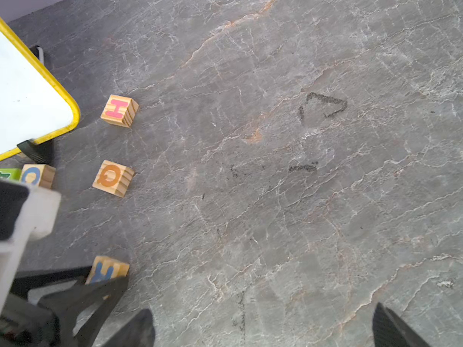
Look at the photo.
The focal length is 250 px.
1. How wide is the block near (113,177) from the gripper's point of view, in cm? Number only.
3.4
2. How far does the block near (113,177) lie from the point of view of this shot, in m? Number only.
0.264
